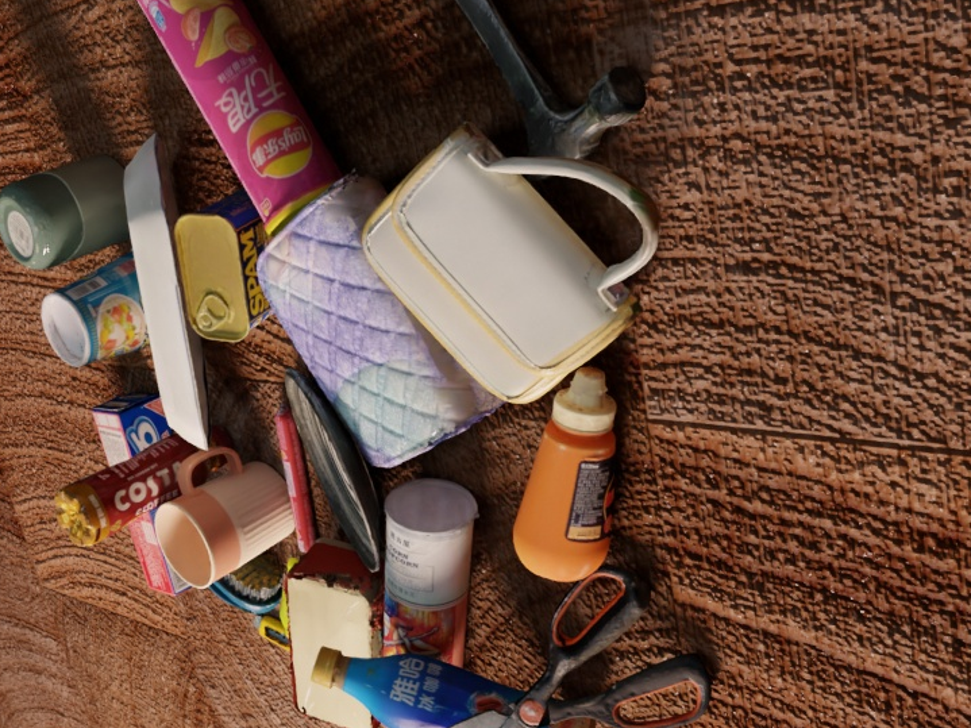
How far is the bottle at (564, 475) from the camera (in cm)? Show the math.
Opposite edges: (579, 368), (563, 583)
Actual size ≈ 14.5 cm
Size in the image = √((579 − 563)² + (583 − 368)²) = 216 px
Focal length ≈ 1240 px
Distance = focal length × actual size / size in the image = 1240 × 14.5 / 216 = 83.2 cm
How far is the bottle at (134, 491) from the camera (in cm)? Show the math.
Opposite edges: (56, 517), (197, 451)
Actual size ≈ 14.2 cm
Size in the image = √((197 − 56)² + (517 − 451)²) = 156 px
Distance = focal length × actual size / size in the image = 1240 × 14.2 / 156 = 112.9 cm
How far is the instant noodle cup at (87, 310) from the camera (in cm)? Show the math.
Opposite edges: (42, 326), (141, 299)
Actual size ≈ 9.3 cm
Size in the image = √((141 − 42)² + (326 − 299)²) = 103 px
Distance = focal length × actual size / size in the image = 1240 × 9.3 / 103 = 112.0 cm
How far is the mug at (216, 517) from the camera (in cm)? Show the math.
Opposite edges: (161, 549), (280, 475)
Actual size ≈ 12.8 cm
Size in the image = √((280 − 161)² + (549 − 475)²) = 140 px
Distance = focal length × actual size / size in the image = 1240 × 12.8 / 140 = 113.4 cm
